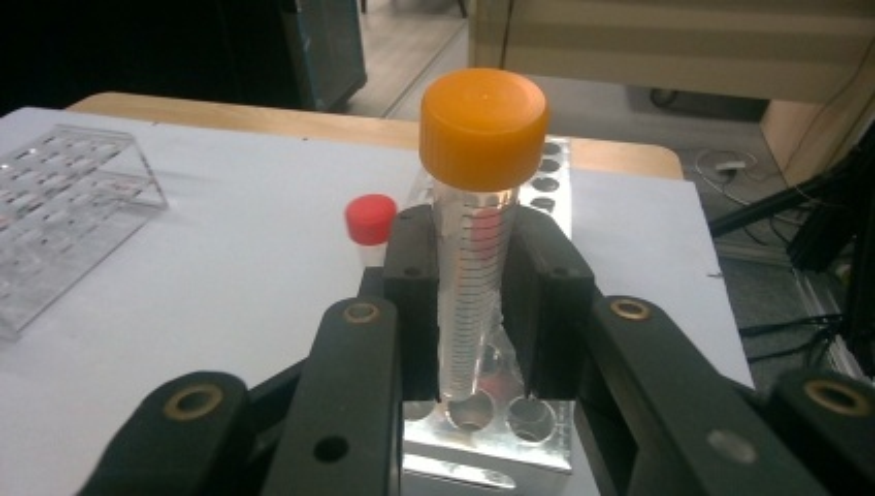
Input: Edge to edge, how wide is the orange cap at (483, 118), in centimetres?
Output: ~1.7 cm
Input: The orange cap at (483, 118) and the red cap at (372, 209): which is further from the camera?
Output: the red cap
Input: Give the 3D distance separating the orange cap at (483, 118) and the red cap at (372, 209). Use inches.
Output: ~4.7 in
